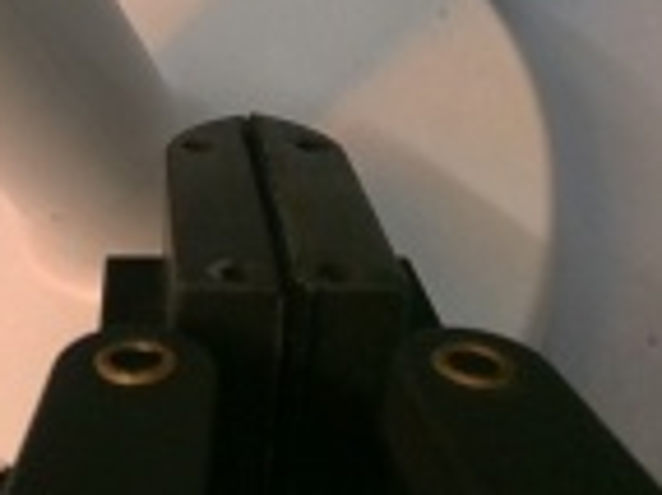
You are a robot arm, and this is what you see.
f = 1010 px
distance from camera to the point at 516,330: 4.4 in.
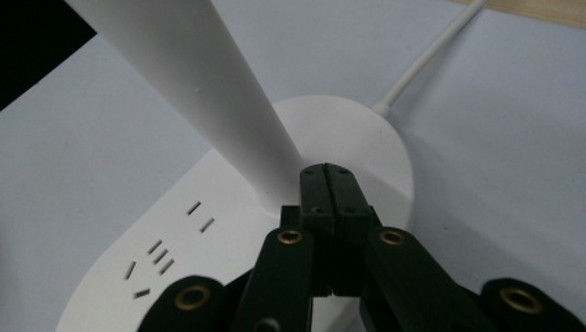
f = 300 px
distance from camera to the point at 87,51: 13.3 in.
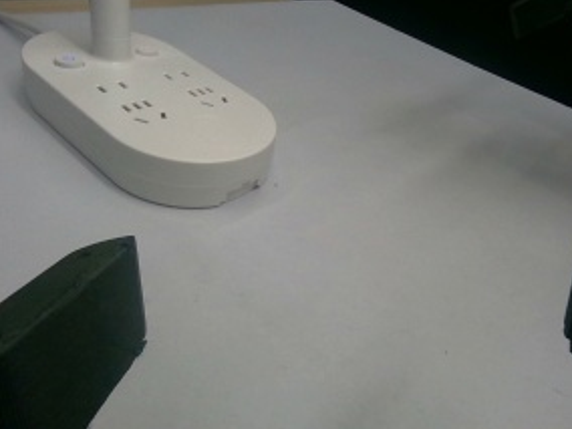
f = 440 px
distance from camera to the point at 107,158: 9.1 in.
